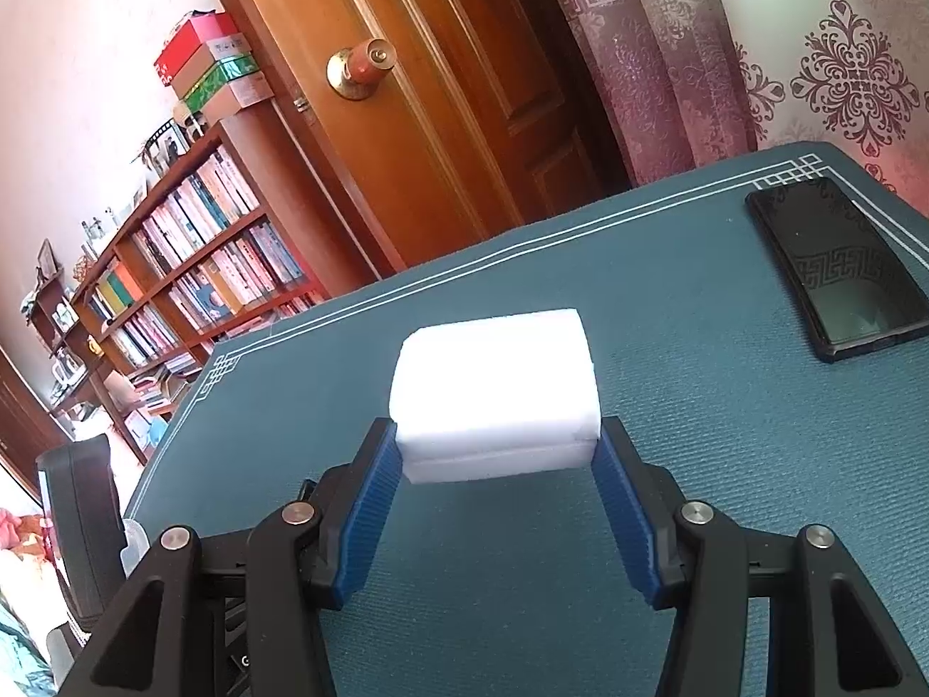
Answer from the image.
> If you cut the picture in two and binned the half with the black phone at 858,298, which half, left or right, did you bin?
right
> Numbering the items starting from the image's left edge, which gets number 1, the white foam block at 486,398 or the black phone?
the white foam block
